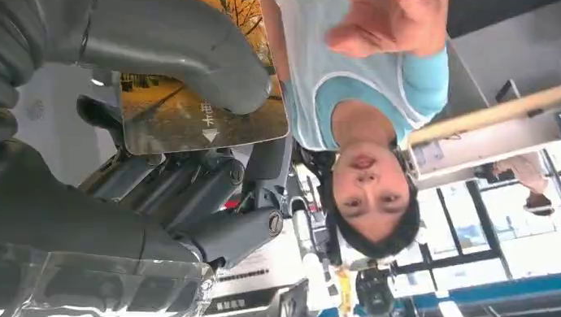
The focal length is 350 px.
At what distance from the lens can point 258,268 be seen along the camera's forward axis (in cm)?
784.3

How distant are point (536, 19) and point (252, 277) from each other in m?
6.864

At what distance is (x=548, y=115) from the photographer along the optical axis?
2592 mm

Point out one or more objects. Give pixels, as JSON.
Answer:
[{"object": "card", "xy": [163, 116]}]

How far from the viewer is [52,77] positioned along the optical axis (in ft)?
4.419

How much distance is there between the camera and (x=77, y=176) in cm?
130.0

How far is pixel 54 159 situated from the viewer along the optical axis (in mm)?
1259

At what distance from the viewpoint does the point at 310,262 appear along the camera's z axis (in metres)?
1.905

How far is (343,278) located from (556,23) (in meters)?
2.340

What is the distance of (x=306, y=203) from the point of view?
6.460 ft

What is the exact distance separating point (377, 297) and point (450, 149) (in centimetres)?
142.0

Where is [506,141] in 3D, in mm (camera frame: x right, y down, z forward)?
(1655, -125, 2679)

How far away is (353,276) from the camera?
1943 millimetres

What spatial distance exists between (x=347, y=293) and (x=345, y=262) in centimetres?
16.9

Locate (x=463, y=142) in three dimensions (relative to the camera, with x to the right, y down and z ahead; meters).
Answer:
(1.388, -0.124, 2.775)
